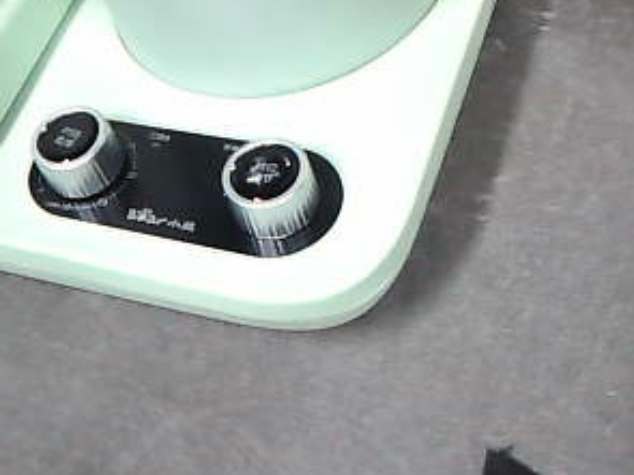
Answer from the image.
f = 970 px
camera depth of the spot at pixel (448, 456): 36.2 cm
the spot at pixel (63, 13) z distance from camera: 43.9 cm
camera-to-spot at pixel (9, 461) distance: 38.6 cm
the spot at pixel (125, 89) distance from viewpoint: 41.4 cm
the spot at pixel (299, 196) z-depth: 35.1 cm
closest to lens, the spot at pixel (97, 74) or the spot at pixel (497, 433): The spot at pixel (497, 433)
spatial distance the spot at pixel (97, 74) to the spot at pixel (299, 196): 12.9 cm
